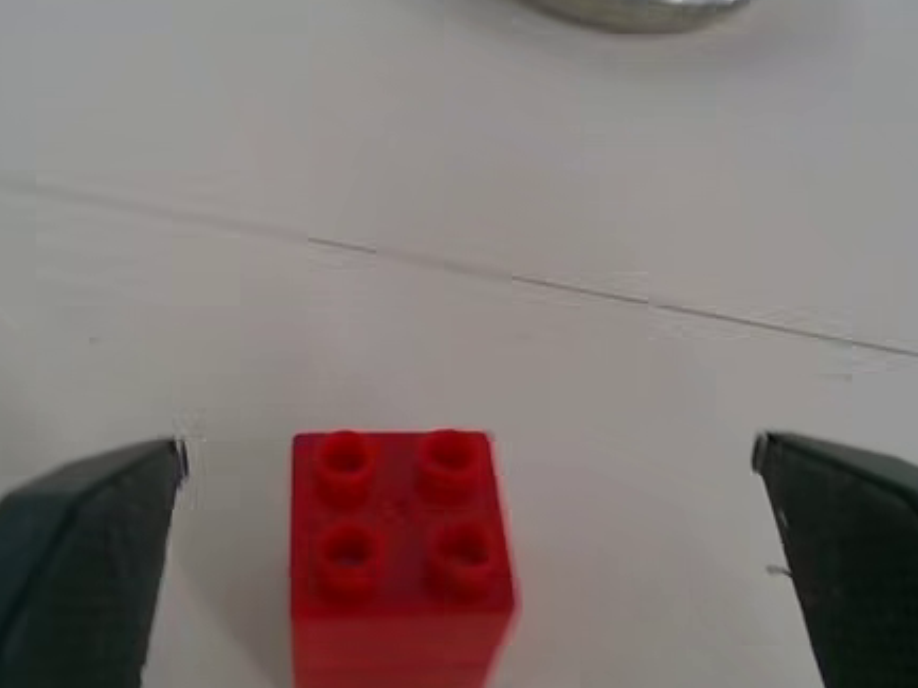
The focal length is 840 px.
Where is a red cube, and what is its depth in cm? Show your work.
Location: (398, 568)
Edge pixels: (290, 571), (513, 571)
Span in the image = 513 - 290 = 223 px
True span ≈ 3.4 cm
Distance = focal length * true span / span in the image = 840 * 3.4 / 223 = 12.8 cm
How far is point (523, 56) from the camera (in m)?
0.301
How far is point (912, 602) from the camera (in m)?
0.072
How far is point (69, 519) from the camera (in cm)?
7.1
